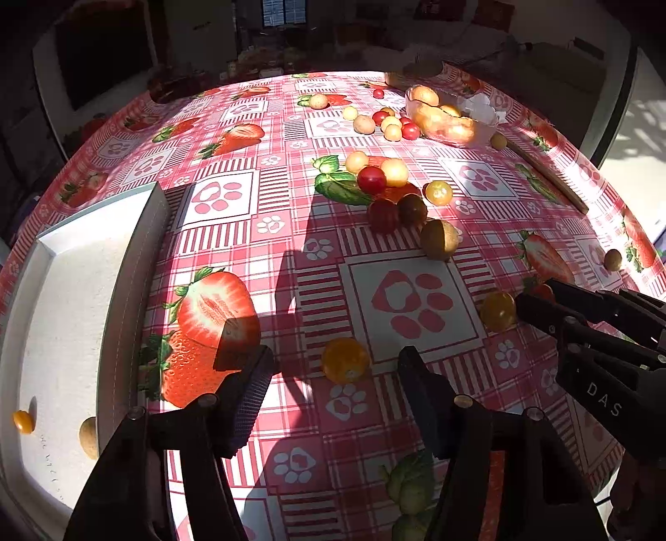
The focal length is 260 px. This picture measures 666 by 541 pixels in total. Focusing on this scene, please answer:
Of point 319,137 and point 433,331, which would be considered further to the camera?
point 319,137

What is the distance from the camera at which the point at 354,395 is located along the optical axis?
0.112 metres

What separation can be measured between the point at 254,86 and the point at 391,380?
57.9cm

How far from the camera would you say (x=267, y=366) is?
10.6 cm

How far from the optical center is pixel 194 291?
0.141m

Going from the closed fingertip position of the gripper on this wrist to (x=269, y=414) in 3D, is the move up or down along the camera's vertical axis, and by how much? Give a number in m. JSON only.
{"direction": "down", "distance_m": 0.026}

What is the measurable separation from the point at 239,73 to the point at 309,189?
1829 millimetres

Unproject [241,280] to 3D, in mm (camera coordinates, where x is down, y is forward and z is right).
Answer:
(-2, 146, -56)

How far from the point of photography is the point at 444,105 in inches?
10.25

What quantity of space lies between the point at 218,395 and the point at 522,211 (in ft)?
0.876

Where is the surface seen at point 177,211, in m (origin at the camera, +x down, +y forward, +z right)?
(-0.062, 0.184, -0.135)

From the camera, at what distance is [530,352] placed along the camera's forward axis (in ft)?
0.392

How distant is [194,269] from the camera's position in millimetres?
149

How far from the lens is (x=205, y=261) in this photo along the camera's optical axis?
153 mm

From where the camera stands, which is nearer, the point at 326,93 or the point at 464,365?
the point at 464,365

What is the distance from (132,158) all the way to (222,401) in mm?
398

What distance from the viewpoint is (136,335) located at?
0.115m

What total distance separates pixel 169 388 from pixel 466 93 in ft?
2.222

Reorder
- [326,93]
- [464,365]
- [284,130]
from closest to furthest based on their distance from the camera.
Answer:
[464,365] → [284,130] → [326,93]

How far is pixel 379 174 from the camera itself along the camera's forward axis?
17.6cm

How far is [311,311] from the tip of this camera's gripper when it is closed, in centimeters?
2.4

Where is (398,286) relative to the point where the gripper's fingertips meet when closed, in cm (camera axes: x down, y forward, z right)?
(-3.3, 1.4, 3.6)

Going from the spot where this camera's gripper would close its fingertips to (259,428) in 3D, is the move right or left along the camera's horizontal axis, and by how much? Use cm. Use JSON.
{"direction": "left", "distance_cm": 3.4}

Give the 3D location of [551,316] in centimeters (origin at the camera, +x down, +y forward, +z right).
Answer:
(1.8, 10.5, 12.1)

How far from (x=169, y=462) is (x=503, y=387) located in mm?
180

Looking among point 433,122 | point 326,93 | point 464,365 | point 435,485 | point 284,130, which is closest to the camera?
point 435,485

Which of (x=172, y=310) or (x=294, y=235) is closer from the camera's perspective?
(x=172, y=310)
